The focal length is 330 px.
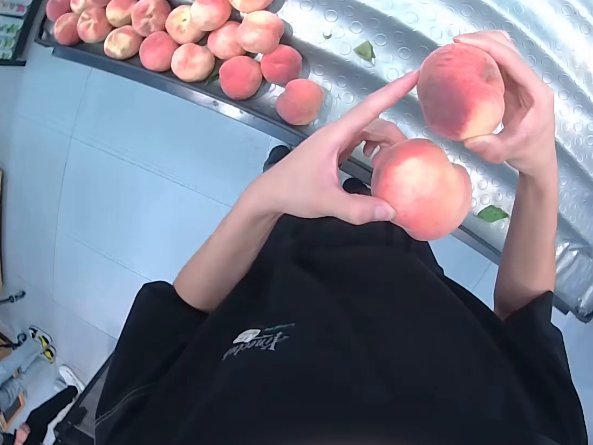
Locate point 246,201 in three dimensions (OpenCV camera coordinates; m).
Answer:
(-0.047, -0.021, 0.312)

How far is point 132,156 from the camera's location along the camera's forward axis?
5.303ft

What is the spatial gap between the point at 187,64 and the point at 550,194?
1.833ft

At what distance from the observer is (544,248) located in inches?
11.85

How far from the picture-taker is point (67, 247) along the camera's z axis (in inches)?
73.97

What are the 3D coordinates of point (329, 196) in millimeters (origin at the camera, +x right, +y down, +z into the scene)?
(26, -20, 261)

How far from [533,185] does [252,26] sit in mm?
441

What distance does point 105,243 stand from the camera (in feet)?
5.947

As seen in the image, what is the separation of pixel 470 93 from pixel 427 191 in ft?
0.257

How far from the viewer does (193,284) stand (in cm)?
36.6

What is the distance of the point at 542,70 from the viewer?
41.3cm

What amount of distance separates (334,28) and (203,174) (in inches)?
46.43

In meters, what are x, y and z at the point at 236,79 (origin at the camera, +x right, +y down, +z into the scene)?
(-0.099, -0.241, 0.516)

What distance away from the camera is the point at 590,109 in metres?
0.408

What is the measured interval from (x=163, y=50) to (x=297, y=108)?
0.895 feet

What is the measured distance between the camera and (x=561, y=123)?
0.452m

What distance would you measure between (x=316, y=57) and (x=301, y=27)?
6.1 cm

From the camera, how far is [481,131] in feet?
0.647
